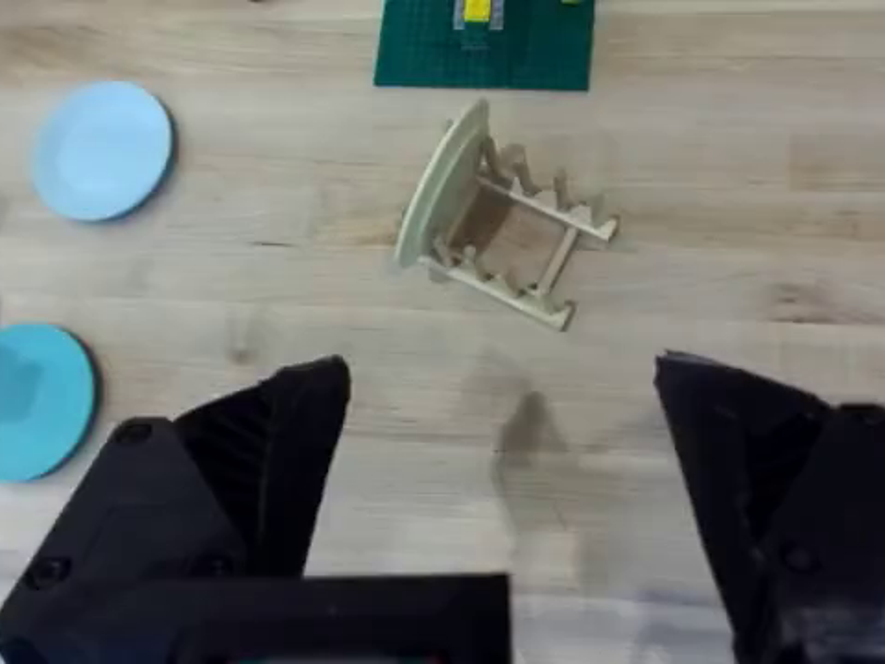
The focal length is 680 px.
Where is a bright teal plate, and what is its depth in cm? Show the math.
Location: (21, 406)
Endpoints: (21, 325), (21, 480)
Apparent size = 480 - 325 = 155 px
Actual size: about 11.3 cm
Depth = focal length * actual size / apparent size = 680 * 11.3 / 155 = 49.6 cm
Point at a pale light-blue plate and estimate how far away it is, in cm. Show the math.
Location: (107, 141)
Endpoints: (58, 211), (148, 94)
Apparent size = sqrt((148 - 58)^2 + (211 - 94)^2) = 148 px
Actual size: about 11.2 cm
Depth = focal length * actual size / apparent size = 680 * 11.2 / 148 = 51.5 cm
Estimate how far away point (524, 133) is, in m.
0.484
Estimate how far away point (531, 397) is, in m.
0.448
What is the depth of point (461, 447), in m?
0.447
